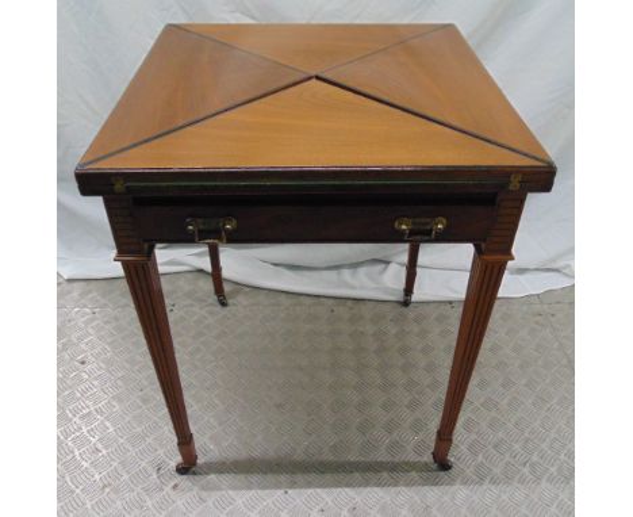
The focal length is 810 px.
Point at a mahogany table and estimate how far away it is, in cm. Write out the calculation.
Location: (311, 163)
Edges: (80, 163), (555, 167)
Size in pixels = √((555 − 80)² + (167 − 163)²) = 475 px
Physical size ≈ 57.0 cm
Distance from the camera = focal length × physical size ÷ size in pixels = 810 × 57.0 ÷ 475 = 97.2 cm
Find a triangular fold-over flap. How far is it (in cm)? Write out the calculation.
Location: (318, 137)
Edges: (99, 161), (537, 161)
Size in pixels = 537 − 99 = 438 px
Physical size ≈ 52.1 cm
Distance from the camera = focal length × physical size ÷ size in pixels = 810 × 52.1 ÷ 438 = 96.3 cm
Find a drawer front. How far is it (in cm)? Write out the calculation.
Location: (315, 222)
Edges: (137, 222), (491, 222)
Size in pixels = 491 − 137 = 354 px
Physical size ≈ 42.2 cm
Distance from the camera = focal length × physical size ÷ size in pixels = 810 × 42.2 ÷ 354 = 96.6 cm
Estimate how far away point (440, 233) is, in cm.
97.2
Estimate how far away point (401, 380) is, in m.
1.416
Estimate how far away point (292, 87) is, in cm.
106.8
